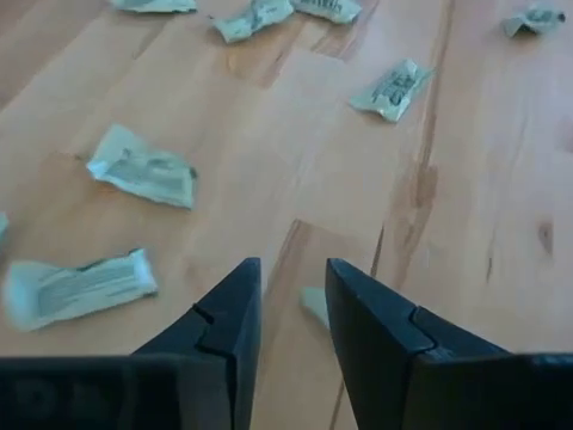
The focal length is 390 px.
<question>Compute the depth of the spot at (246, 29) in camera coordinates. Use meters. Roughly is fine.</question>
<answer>0.26 m</answer>
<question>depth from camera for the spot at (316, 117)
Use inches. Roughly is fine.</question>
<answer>9 in</answer>
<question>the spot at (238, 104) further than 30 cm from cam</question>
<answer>No</answer>
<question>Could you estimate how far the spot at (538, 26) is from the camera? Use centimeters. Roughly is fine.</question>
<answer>30 cm</answer>
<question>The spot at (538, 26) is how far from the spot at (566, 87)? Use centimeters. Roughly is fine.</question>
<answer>6 cm</answer>
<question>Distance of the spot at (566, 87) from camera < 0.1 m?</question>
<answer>No</answer>
